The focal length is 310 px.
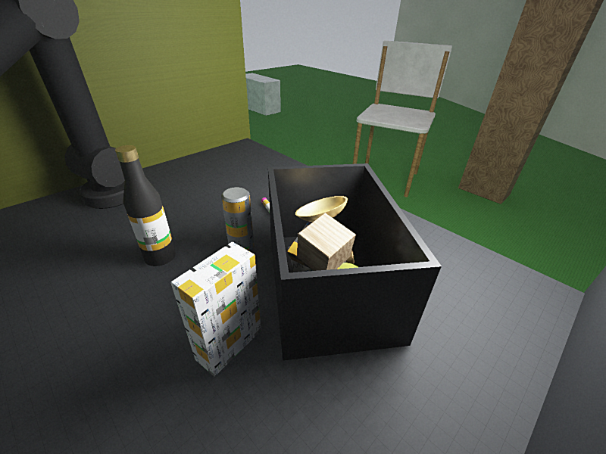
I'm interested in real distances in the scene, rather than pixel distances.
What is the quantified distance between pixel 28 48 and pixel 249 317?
1.996 feet

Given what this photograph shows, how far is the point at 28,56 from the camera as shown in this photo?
2.234 ft

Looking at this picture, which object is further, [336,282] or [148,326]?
[148,326]

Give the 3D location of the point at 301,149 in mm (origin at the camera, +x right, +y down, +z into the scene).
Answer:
(-16, -671, 2707)

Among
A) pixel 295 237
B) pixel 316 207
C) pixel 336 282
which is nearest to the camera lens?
pixel 336 282

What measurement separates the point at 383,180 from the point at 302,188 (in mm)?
1773

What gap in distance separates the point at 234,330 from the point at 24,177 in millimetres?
724

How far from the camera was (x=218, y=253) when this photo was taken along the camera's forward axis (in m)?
0.406

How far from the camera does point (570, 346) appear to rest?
46.8 centimetres

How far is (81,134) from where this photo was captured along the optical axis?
0.688 metres

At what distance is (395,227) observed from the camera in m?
0.495

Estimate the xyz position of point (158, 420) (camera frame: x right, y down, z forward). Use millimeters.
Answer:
(-182, 244, 395)

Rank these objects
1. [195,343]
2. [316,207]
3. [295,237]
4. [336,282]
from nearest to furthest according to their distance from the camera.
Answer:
[336,282] → [195,343] → [316,207] → [295,237]

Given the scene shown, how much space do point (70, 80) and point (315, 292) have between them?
660mm

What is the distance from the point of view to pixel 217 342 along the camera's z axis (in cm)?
41.5

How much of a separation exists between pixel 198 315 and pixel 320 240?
0.182 m

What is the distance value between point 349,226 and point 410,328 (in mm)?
291

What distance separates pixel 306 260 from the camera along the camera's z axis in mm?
467

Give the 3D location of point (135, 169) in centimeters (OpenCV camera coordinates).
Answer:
(-27.5, -9.4, 51.7)

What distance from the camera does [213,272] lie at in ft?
1.244

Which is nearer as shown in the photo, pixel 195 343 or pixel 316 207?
pixel 195 343

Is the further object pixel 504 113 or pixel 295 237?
pixel 504 113

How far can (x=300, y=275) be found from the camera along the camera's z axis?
0.371m
